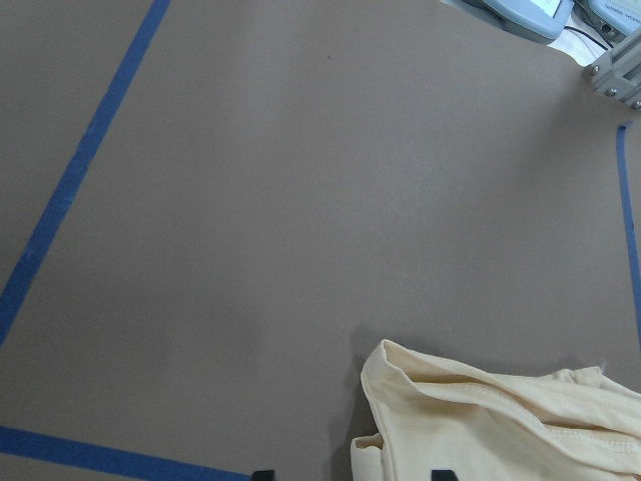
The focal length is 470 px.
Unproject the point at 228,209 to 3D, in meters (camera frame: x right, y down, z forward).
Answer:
(-0.054, -0.020, 0.272)

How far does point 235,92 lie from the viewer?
0.30 metres

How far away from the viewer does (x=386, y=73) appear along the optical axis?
1.173ft

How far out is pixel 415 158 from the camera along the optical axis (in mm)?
335

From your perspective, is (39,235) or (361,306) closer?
(39,235)

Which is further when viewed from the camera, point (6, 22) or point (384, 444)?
point (6, 22)

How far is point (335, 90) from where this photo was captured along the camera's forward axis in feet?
1.10

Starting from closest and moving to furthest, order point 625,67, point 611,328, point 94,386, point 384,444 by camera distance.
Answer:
point 94,386, point 384,444, point 611,328, point 625,67

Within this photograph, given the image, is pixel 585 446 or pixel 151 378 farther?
pixel 585 446

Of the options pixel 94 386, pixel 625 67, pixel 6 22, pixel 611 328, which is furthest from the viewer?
pixel 625 67

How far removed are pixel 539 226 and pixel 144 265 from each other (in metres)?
0.28

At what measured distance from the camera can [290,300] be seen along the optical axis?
0.26 m

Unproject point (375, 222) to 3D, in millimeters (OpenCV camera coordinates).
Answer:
(35, -13, 303)

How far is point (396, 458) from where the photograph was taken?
0.807 ft

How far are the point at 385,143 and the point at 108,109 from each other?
0.18 m

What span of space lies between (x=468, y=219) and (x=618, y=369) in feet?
0.48

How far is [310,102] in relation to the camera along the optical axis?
0.32 metres

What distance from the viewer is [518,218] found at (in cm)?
34.6

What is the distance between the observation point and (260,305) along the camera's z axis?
257 mm

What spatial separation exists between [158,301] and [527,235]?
0.850 feet

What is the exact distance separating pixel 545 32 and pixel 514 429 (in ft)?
1.64

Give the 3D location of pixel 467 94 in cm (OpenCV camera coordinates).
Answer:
(11.9, -12.1, 38.0)

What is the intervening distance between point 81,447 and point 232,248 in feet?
0.39
